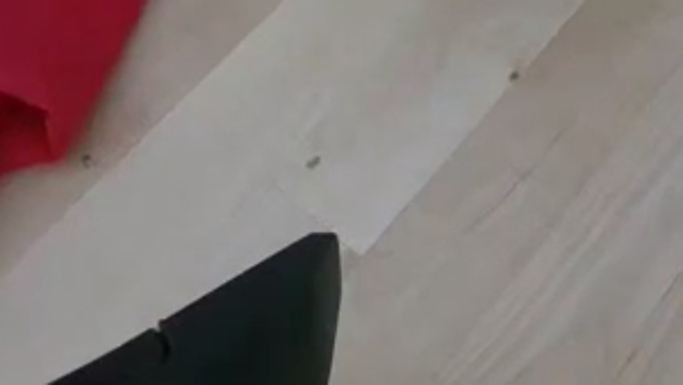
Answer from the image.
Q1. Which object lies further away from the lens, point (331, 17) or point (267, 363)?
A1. I'd go with point (331, 17).

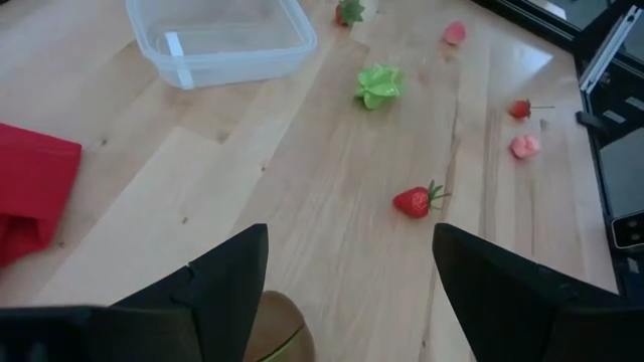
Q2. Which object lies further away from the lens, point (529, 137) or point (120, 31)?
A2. I'd go with point (529, 137).

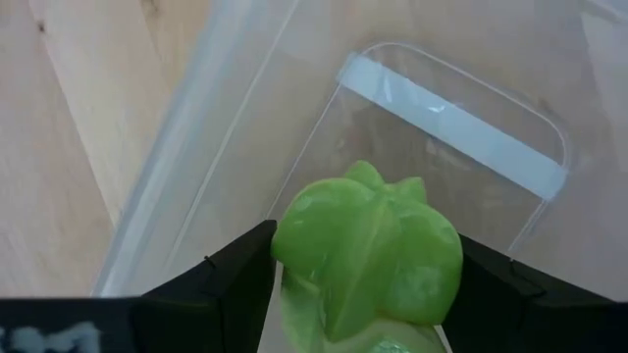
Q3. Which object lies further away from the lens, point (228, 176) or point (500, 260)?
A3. I'd go with point (228, 176).

